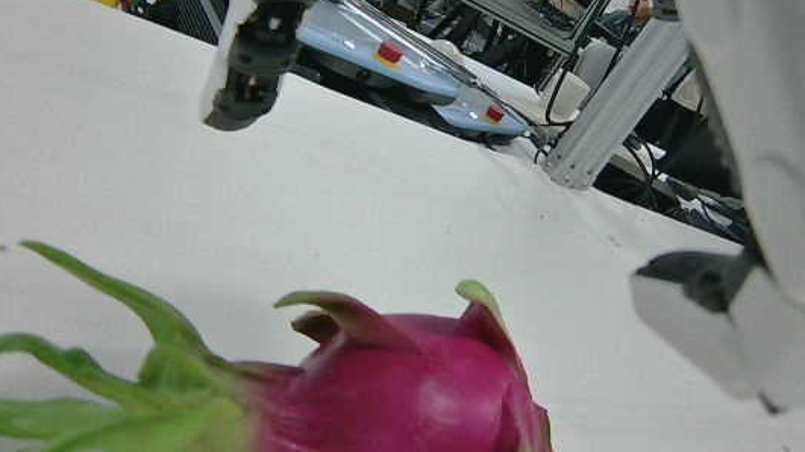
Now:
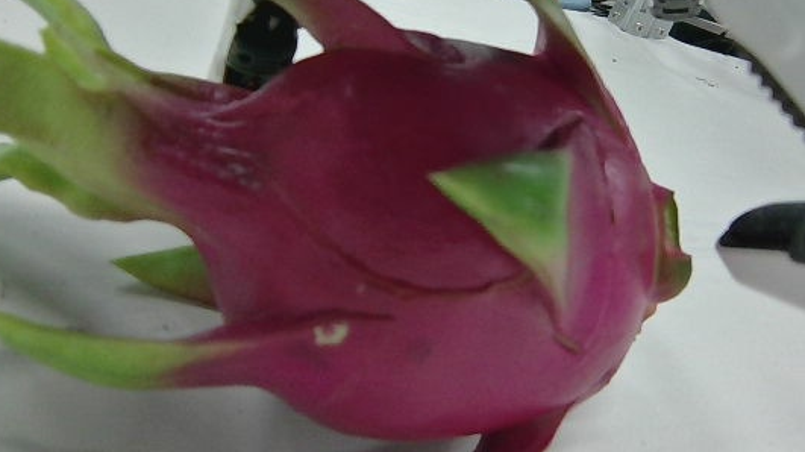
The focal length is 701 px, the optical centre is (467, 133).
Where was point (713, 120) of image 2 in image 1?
[615, 286]
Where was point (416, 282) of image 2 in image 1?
out of view
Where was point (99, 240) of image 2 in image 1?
hidden
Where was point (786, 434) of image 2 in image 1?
out of view
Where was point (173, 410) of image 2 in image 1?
out of view
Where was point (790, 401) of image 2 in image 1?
out of view
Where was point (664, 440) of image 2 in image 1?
out of view
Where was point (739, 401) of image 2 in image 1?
out of view
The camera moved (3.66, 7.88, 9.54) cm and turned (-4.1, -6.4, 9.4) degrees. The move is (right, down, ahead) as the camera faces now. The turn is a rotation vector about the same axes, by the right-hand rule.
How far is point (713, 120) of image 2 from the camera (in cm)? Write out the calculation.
In image 1: (615, 286)
Lens distortion: small
Without the rotation = (615, 286) rotated by (4.1, 6.4, -9.4) degrees = (716, 205)
Shift in y = 205 - 120 = 85 px
Pixels from centre = 205 - 133 = 72 px
Depth = (focal length * move down - pixels from centre * move ahead) / shift = (701 * 7.88 - 72 * 9.54) / 85 = (5523.88 - 686.88) / 85 = 4837 / 85 = 56.9 cm
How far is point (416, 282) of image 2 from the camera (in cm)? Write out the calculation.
In image 1: out of view, so can't triangulate
Depth ≈ 11.1 cm
